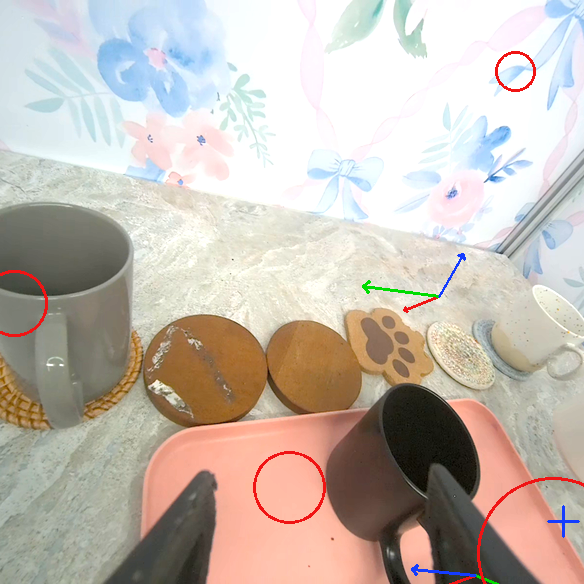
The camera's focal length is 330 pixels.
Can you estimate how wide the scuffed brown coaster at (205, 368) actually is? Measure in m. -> 0.108 metres.
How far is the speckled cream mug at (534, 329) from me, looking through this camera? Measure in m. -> 0.445 metres.
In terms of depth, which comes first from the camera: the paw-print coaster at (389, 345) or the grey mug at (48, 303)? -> The grey mug.
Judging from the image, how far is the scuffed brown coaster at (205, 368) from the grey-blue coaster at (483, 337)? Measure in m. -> 0.429 metres.
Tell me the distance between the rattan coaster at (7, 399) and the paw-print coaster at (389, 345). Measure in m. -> 0.363 metres.
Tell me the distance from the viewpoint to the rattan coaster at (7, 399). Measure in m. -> 0.232 metres.
